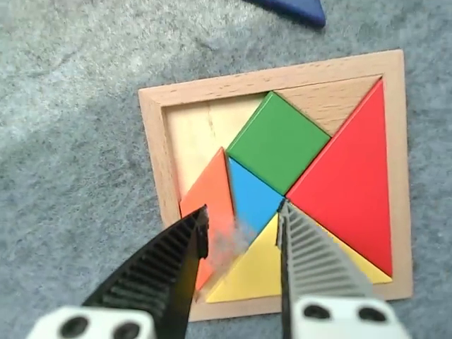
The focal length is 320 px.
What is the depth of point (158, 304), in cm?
8.2
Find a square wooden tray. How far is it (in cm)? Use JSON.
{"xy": [192, 118], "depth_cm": 15.5}
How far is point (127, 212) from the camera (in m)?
0.168
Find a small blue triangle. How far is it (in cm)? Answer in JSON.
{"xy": [256, 201], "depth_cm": 15.4}
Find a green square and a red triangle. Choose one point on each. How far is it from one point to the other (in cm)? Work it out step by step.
Green square: pixel (278, 143), depth ≈ 14.8 cm
Red triangle: pixel (341, 190), depth ≈ 15.1 cm
Offset in the image plane ≈ 3.7 cm
Depth offset = 15.1 − 14.8 = 0.3 cm
Distance = √(offset in the image plane² + depth offset²) = √(3.7² + 0.3²) = 3.7 cm
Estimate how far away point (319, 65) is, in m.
0.142
